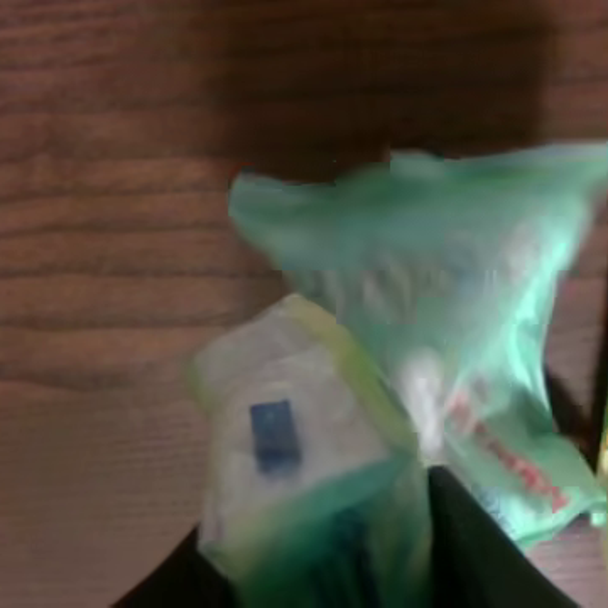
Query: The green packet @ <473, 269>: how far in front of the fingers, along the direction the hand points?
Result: About 5 centimeters.
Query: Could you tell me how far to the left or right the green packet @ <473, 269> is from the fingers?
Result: For the green packet @ <473, 269>: 3 centimeters to the right.
